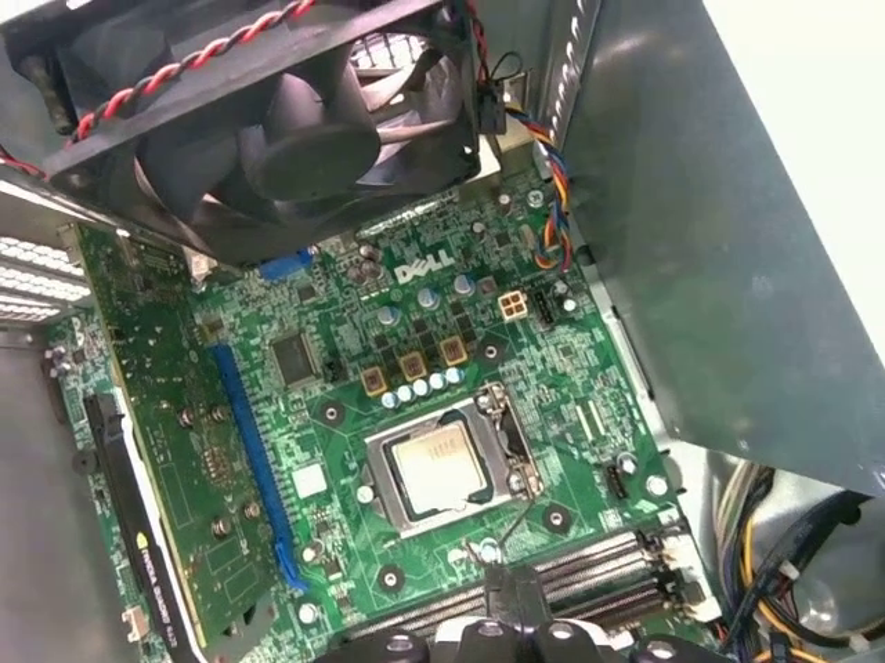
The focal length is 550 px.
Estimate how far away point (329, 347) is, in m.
0.243
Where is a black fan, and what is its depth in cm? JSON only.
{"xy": [256, 173], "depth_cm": 13.7}
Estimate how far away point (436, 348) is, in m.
0.237
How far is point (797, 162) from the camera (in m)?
0.095
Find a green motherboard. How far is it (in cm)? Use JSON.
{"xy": [444, 408], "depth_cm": 23.4}
